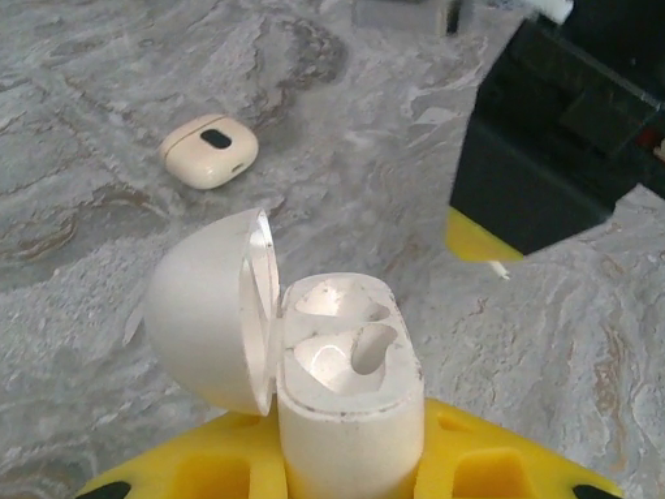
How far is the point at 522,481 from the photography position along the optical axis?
6.4cm

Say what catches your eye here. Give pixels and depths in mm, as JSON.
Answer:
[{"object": "open white charging case", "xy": [342, 416], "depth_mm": 59}]

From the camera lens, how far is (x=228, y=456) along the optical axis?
6.7cm

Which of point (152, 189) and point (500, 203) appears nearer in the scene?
point (500, 203)

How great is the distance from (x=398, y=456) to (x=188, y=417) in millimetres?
167

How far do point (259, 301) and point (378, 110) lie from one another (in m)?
0.325

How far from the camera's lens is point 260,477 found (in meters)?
0.063

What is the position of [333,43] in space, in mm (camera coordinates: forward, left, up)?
(430, -1, 175)

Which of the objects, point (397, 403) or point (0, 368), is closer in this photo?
point (397, 403)

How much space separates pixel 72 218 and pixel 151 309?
239mm

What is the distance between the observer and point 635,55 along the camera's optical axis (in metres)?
0.139

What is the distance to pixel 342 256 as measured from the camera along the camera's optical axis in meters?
0.276

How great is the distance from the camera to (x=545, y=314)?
0.264 m

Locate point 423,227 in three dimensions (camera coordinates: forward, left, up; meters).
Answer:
(0.297, -0.053, 0.013)

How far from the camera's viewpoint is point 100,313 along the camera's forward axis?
237mm

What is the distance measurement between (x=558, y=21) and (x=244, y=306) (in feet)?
0.425

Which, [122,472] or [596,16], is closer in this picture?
[122,472]

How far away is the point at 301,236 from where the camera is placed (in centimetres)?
28.2
